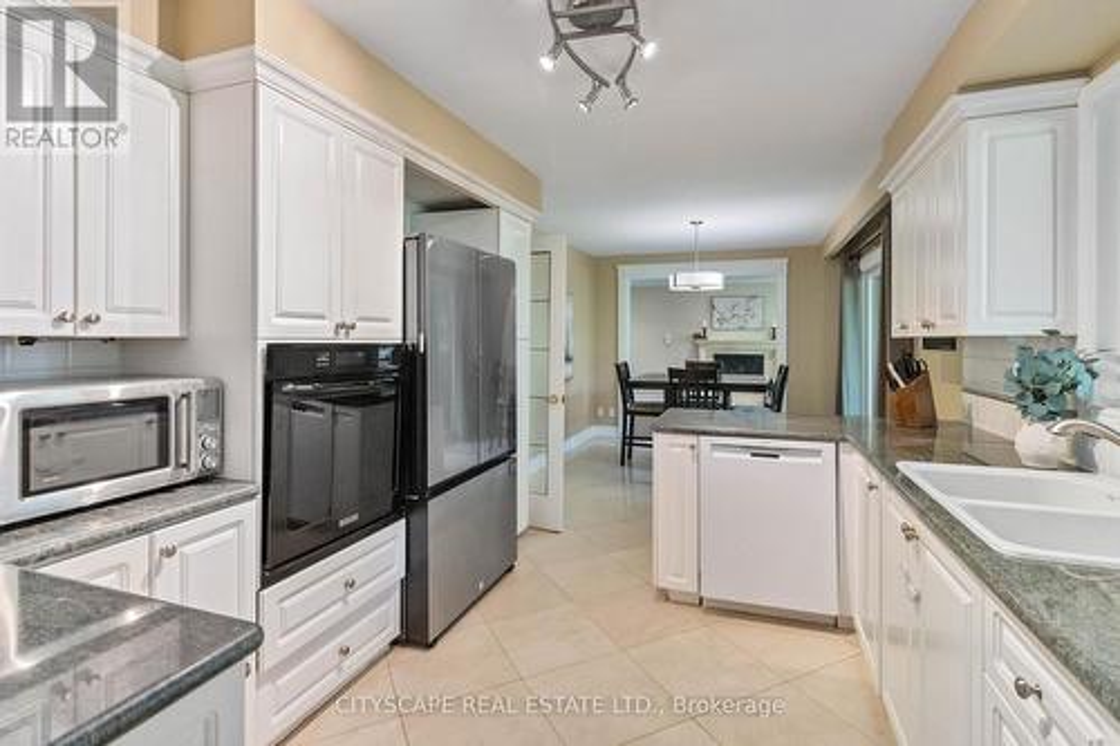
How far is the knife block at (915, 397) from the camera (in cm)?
268.9
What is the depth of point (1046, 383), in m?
1.758
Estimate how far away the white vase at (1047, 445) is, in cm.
181.2
